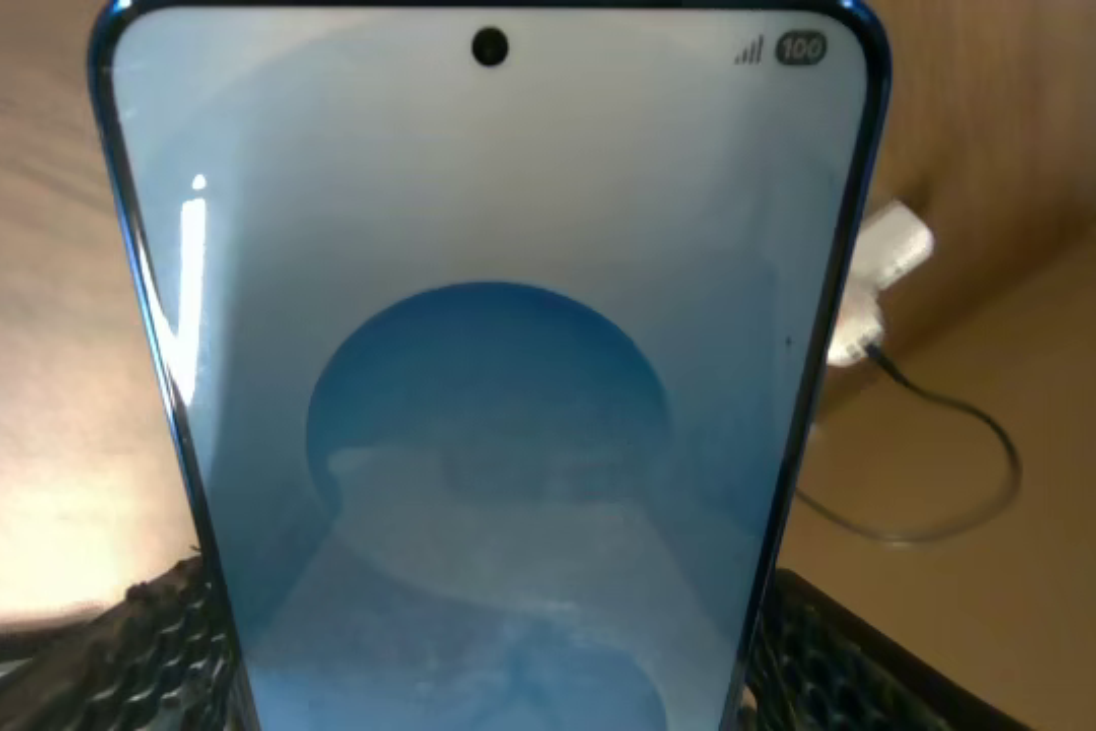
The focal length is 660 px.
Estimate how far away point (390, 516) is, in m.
0.086
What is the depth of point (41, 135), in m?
0.182
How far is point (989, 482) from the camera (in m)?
0.712
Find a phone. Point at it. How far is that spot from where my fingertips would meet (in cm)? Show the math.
Where the fingertips would meet: pixel (497, 600), depth ≈ 9.5 cm
Phone: pixel (492, 214), depth ≈ 7.0 cm
Ahead = object depth - fingertip depth = 7.0 - 9.5 = -2.5 cm
Right of the fingertips ≈ 0.0 cm
Down from the fingertips ≈ -5.0 cm
Straight-line distance = √(ahead² + right² + down²) = √((-2.5)² + 0.0² + (-5.0)²) = 5.6 cm
